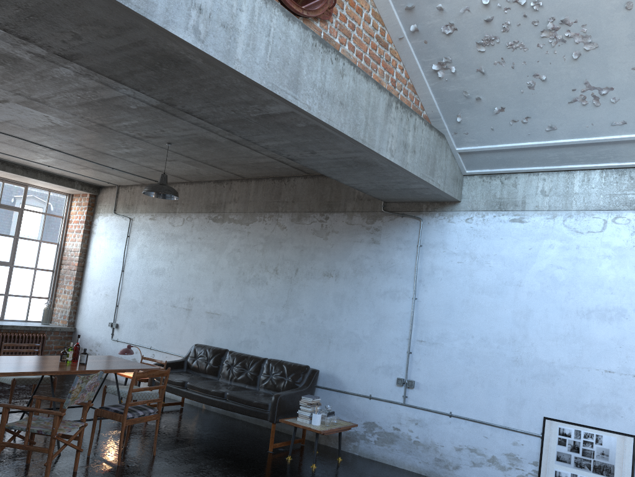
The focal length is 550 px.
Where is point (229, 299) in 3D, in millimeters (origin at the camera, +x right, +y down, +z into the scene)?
(-1474, 1008, 9172)

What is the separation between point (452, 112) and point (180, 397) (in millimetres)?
6536

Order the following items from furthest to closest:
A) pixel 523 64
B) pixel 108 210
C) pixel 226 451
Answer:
pixel 108 210
pixel 226 451
pixel 523 64

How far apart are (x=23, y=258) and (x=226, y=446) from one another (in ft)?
23.5

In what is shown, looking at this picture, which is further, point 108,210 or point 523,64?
point 108,210

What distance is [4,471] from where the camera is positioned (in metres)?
5.23

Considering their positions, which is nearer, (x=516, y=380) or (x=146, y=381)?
(x=516, y=380)

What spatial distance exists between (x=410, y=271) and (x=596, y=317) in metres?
2.29

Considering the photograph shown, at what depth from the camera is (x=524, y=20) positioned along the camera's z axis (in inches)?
197

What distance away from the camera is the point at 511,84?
5656mm

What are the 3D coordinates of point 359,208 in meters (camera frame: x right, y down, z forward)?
(0.61, -0.43, 7.94)

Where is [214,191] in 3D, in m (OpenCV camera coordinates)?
(-1.84, -0.84, 9.82)

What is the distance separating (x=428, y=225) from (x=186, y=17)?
4633 mm

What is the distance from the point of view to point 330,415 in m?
7.07

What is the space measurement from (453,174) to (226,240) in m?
4.24

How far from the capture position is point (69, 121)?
7210 mm

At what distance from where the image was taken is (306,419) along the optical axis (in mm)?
6793

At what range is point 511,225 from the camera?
6630 millimetres

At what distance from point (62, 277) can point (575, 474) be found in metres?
10.5

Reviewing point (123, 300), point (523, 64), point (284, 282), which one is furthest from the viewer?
point (123, 300)

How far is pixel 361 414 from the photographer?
739cm

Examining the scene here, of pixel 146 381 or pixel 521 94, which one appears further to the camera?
pixel 146 381

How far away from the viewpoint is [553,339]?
20.2 feet
